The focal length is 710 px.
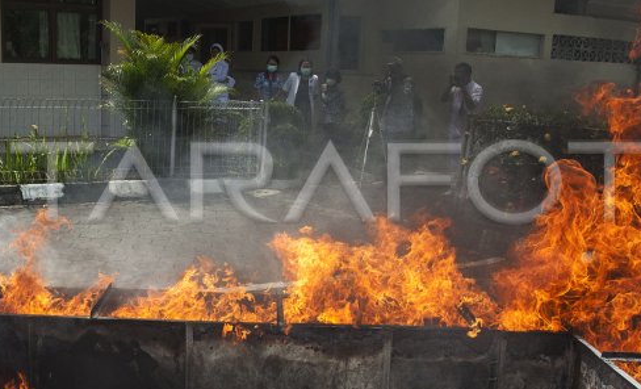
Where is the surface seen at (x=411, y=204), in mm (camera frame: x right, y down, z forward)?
(1324, 142, 10570)

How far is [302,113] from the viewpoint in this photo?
43.8 feet

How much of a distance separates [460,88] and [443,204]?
251 centimetres

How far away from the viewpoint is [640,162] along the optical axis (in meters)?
5.39

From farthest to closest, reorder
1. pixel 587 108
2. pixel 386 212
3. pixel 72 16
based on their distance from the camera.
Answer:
pixel 72 16, pixel 386 212, pixel 587 108

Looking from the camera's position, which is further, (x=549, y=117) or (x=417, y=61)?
(x=417, y=61)

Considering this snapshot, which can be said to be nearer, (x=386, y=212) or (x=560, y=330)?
(x=560, y=330)

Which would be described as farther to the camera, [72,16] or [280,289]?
[72,16]

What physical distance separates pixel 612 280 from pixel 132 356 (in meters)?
2.95

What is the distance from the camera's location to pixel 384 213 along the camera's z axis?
9.89 m

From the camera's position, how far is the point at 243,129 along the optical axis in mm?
11395

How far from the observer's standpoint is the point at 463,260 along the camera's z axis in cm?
800

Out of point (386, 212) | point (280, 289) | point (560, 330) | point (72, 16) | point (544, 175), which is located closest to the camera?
point (560, 330)

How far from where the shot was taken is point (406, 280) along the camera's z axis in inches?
181

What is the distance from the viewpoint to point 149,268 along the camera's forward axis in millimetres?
7058

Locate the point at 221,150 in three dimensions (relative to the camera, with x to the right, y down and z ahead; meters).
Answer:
(-1.63, -0.72, 11.36)

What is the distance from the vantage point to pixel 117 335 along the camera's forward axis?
4037 millimetres

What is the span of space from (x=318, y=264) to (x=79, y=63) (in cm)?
1077

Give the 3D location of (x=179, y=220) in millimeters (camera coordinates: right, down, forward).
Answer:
(-1933, 345, 9490)

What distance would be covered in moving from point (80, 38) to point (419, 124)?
22.6 feet

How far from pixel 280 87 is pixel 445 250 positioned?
1014cm

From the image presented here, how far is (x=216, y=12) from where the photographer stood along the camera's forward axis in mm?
20445

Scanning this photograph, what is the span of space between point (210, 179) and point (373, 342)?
24.9ft
